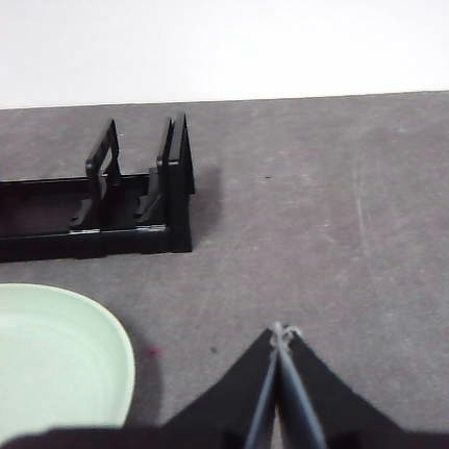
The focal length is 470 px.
> does the gripper need to shift left to line up with the green plate at (26, 375)
Write 1 for yes and 0 for no.
1
> Camera frame question: should the TCP go up or down to point at the green plate at (26, 375)?
down
> Project the fingertip-to-green plate at (26, 375) vector onto the approach axis: how long is it (cm)? Number only.
11.5
